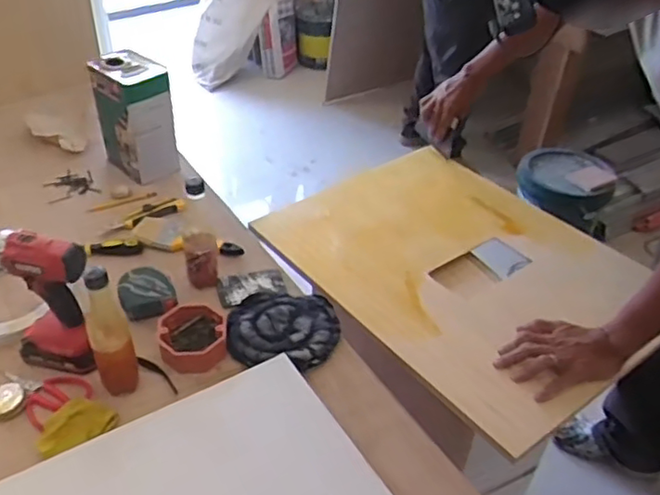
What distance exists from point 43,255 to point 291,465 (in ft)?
1.354

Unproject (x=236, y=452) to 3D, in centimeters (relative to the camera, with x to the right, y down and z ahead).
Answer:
(-11.7, 25.6, 77.9)

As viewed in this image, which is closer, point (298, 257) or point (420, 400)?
point (420, 400)

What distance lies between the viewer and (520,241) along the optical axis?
1.226 meters

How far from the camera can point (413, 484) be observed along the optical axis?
813 mm

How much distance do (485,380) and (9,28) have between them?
144.5 centimetres

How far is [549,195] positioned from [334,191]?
1062mm

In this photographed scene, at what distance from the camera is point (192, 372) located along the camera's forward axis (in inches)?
35.86

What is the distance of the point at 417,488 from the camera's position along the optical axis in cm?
80.9

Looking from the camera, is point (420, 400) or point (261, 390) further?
point (420, 400)

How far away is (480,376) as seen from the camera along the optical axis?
99.5 cm

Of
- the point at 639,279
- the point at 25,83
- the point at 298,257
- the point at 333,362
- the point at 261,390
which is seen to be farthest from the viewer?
the point at 25,83

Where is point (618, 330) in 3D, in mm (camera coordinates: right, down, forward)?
(418, 120, 972)

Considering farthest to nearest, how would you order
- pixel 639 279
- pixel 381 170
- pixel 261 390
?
pixel 381 170
pixel 639 279
pixel 261 390

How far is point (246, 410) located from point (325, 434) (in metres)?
0.107

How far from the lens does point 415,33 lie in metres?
2.751

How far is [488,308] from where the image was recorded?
110.6cm

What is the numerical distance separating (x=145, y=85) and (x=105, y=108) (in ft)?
0.376

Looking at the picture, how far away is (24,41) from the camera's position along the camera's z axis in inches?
62.95

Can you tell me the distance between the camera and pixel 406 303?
1107 millimetres

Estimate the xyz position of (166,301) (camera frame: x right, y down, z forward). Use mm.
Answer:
(-259, 86, 973)

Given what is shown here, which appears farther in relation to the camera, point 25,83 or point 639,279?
point 25,83

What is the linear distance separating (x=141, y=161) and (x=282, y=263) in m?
0.379
